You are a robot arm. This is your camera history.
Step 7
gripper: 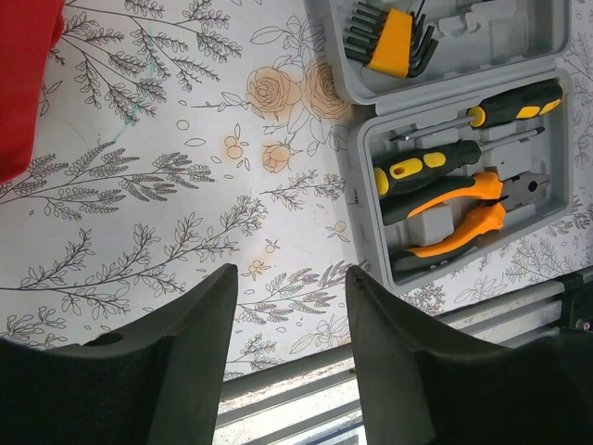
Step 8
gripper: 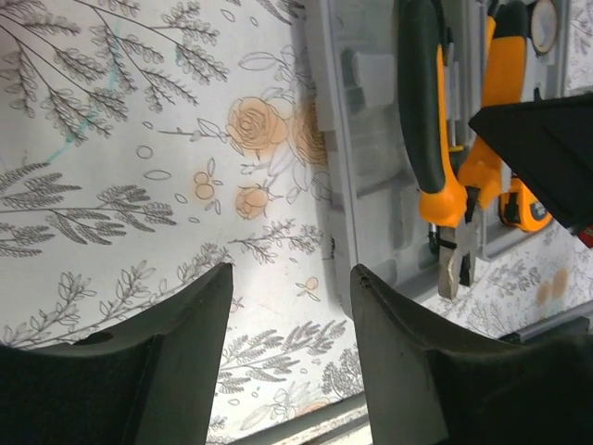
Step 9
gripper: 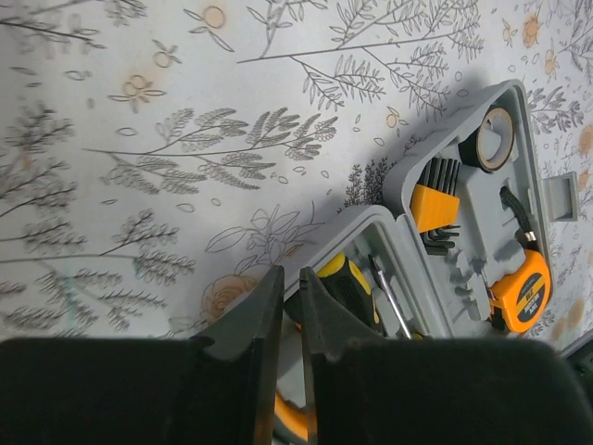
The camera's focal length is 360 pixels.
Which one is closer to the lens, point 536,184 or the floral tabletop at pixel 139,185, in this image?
The floral tabletop at pixel 139,185
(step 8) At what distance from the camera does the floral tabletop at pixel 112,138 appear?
14.9 centimeters
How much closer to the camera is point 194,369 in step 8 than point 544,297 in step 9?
19.2 centimeters
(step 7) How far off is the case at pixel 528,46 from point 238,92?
23.4 centimeters
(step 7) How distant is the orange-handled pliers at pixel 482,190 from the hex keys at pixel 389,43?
12.2 centimeters
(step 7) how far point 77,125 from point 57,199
3.9 centimeters
